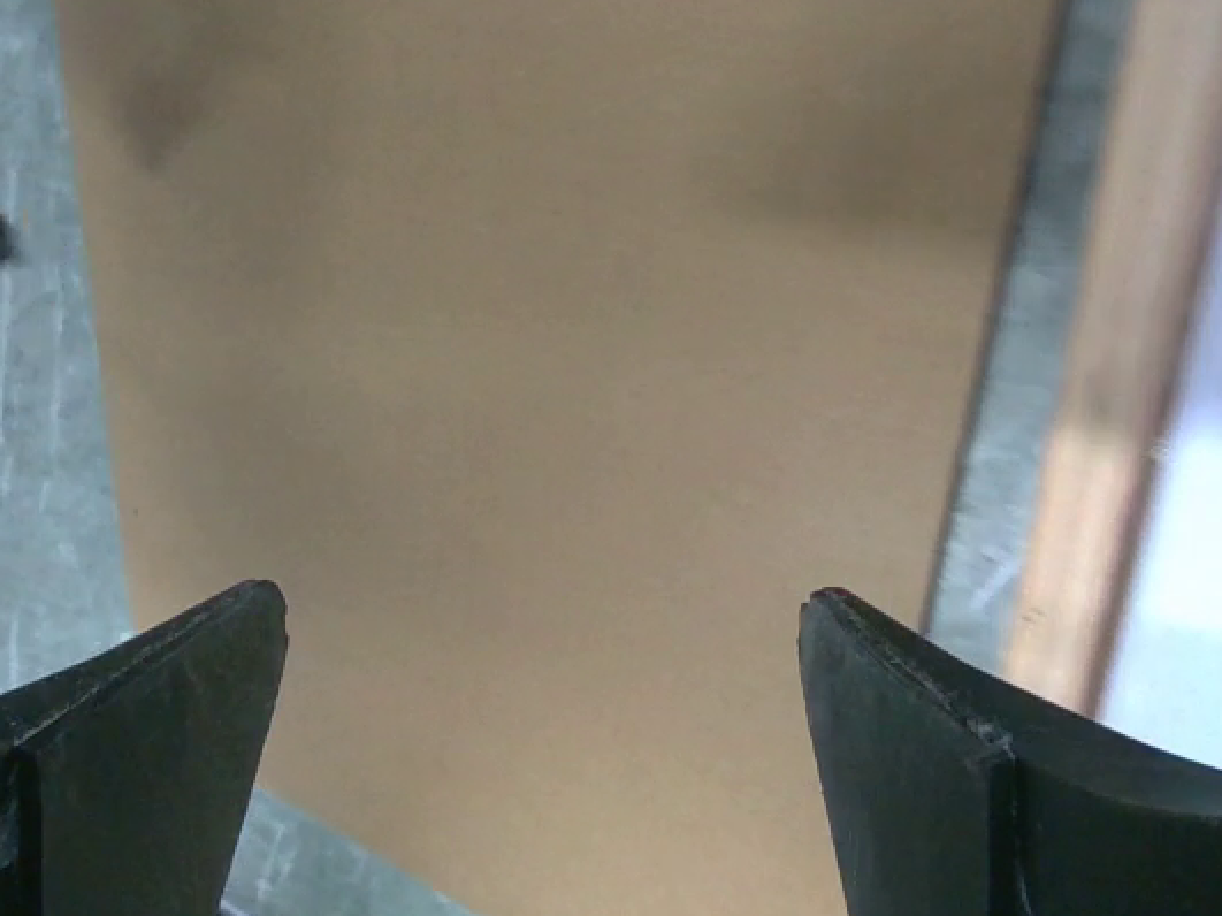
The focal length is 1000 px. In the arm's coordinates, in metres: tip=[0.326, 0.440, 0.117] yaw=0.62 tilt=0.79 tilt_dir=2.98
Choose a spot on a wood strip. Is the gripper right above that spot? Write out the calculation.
Wood strip: pixel (1052, 668)
Where the gripper would land: (816, 440)
Error right in the image ≈ 0.056 m
Error up in the image ≈ -0.041 m
Image right, in the arm's axes = (cos(yaw), sin(yaw)) = (cos(0.62), sin(0.62)) = (0.814, 0.581)
Image up, in the arm's axes = (-sin(yaw), cos(yaw)) = (-0.581, 0.814)
Move = error right × image right + error up × image up = 0.056 × (0.814, 0.581) + (-0.041) × (-0.581, 0.814) = (0.069, -0.001) m
New position = tip + move = (0.326, 0.440) + (0.069, -0.001) = (0.395, 0.439) m
Length of the move = √(0.069² + (-0.001)²) = 0.069 m
Lined up (within 0.02 m)? 0.069 ≥ 0.02, so no
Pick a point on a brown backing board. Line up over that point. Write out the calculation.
Brown backing board: pixel (551, 199)
Where the gripper would land: (816, 440)
Error right in the image ≈ -0.071 m
Error up in the image ≈ 0.051 m
Image right, in the arm's axes = (cos(yaw), sin(yaw)) = (cos(0.62), sin(0.62)) = (0.814, 0.581)
Image up, in the arm's axes = (-sin(yaw), cos(yaw)) = (-0.581, 0.814)
Move = error right × image right + error up × image up = -0.071 × (0.814, 0.581) + 0.051 × (-0.581, 0.814) = (-0.087, 0.000) m
New position = tip + move = (0.326, 0.440) + (-0.087, 0.000) = (0.239, 0.440) m
Length of the move = √((-0.087)² + 0.000²) = 0.087 m
Lined up already (within 0.02 m)? 0.087 ≥ 0.02, so no
